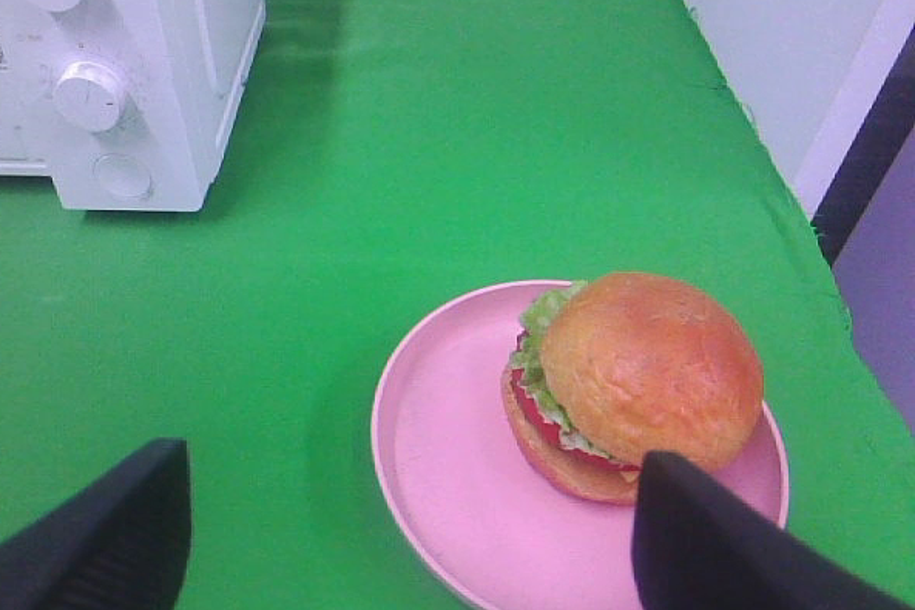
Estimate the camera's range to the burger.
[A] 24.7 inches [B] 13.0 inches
[B] 13.0 inches
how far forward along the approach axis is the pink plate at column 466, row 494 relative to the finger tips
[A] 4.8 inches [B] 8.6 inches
[B] 8.6 inches
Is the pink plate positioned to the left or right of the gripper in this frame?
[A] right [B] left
[A] right
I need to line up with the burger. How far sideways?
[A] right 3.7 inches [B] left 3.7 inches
[A] right 3.7 inches
